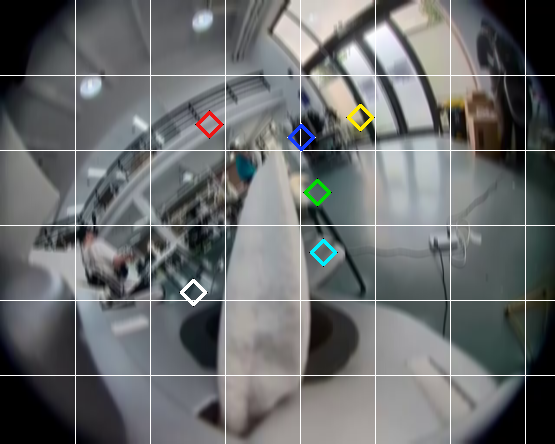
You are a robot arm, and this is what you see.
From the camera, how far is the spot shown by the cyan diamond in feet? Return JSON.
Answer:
{"value_ft": 2.0}
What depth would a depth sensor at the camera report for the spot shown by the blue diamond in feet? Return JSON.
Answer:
{"value_ft": 10.8}
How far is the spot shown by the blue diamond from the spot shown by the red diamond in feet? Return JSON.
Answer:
{"value_ft": 8.3}
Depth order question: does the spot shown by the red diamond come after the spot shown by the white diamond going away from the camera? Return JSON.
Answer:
{"value": true}
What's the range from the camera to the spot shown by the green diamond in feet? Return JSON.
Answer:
{"value_ft": 7.3}
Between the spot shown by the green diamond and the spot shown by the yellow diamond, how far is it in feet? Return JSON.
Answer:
{"value_ft": 7.9}
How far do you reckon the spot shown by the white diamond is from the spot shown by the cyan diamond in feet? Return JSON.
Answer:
{"value_ft": 7.5}
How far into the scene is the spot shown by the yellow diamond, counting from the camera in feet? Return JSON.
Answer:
{"value_ft": 7.8}
